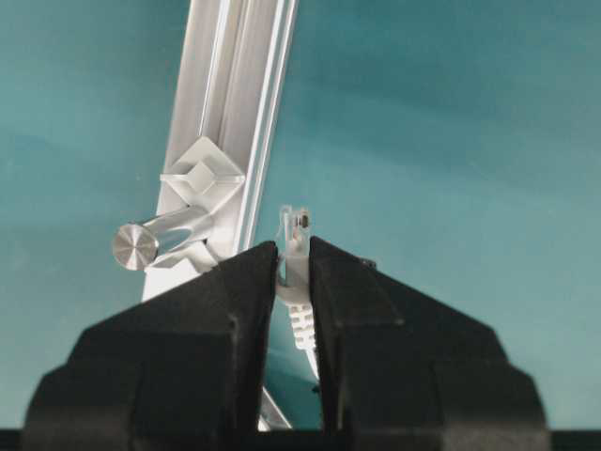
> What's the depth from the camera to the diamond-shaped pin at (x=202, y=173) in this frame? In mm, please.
About 192 millimeters.
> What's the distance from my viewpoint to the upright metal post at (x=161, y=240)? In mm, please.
About 153 millimeters.
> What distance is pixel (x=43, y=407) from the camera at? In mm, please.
About 69 millimeters.
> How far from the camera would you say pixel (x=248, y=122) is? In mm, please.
About 197 millimeters.
